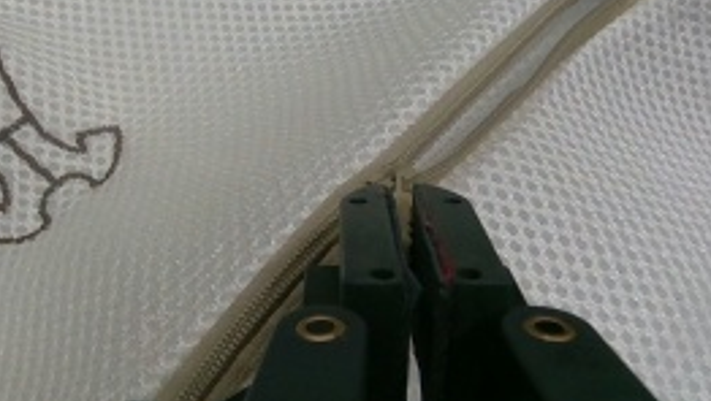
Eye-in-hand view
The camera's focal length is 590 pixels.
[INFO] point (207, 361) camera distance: 9.8 centimeters.
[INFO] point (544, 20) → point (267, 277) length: 11.0 centimeters.
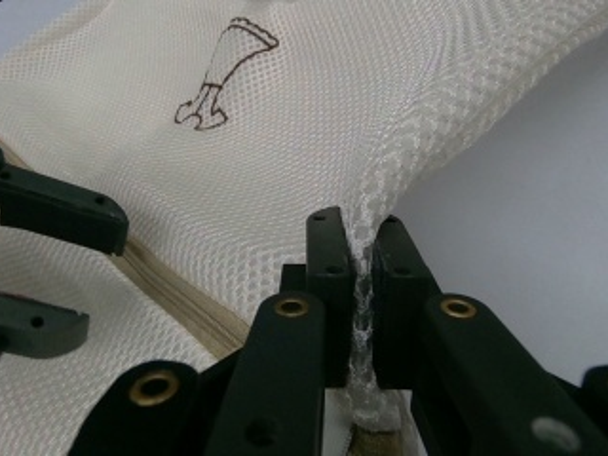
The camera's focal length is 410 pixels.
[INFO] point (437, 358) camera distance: 6.4 centimeters.
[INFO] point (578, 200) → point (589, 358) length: 6.6 centimeters.
